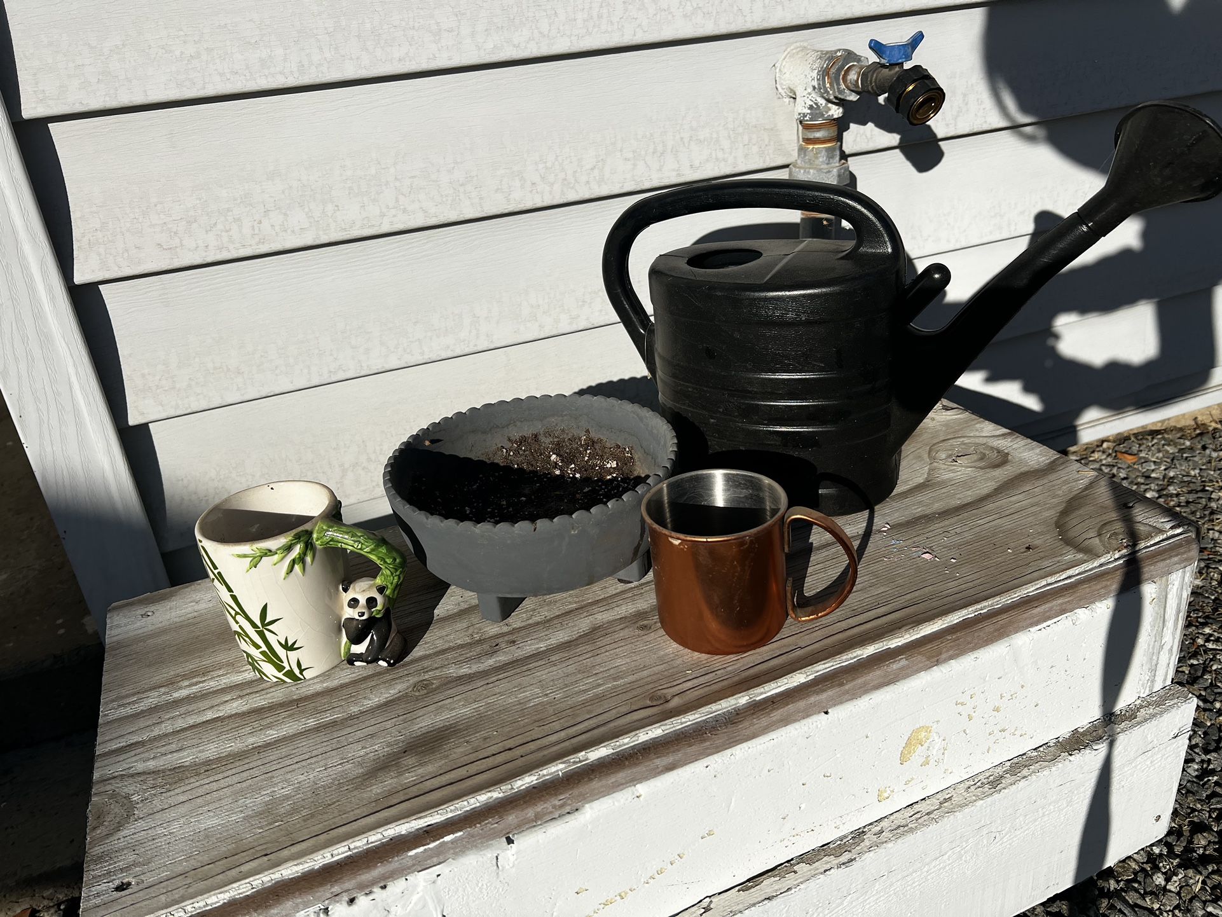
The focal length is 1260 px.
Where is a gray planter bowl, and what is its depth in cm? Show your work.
Position in the image: (542, 539)
Opposite edges: (407, 539), (673, 463)
Span in pixels = sqrt((673 - 407)^2 + (539 - 463)^2) = 277 px
Real span: about 17.6 cm
Distance from the camera = focal length * real span / span in pixels = 1260 * 17.6 / 277 = 80.1 cm
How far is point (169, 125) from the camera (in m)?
0.907
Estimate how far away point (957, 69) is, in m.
1.155
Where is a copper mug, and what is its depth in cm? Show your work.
Position in the image: (728, 559)
Opposite edges: (665, 481), (780, 630)
Span in pixels = sqrt((780 - 665)^2 + (630 - 481)^2) = 188 px
Real span: about 11.6 cm
Distance from the camera = focal length * real span / span in pixels = 1260 * 11.6 / 188 = 77.7 cm
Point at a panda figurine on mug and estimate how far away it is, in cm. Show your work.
Position in the image: (369, 625)
Opposite edges: (355, 580), (381, 664)
Span in pixels = sqrt((381 - 355)^2 + (664 - 580)^2) = 88 px
Real span: about 5.6 cm
Distance from the camera = focal length * real span / span in pixels = 1260 * 5.6 / 88 = 80.2 cm
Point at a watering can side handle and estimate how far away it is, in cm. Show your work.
Position in the image: (730, 198)
Opposite edges: (603, 267), (869, 198)
Span in pixels = sqrt((869 - 603)^2 + (267 - 198)^2) = 275 px
Real span: about 18.5 cm
Distance from the camera = focal length * real span / span in pixels = 1260 * 18.5 / 275 = 84.8 cm
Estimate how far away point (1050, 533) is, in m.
0.875
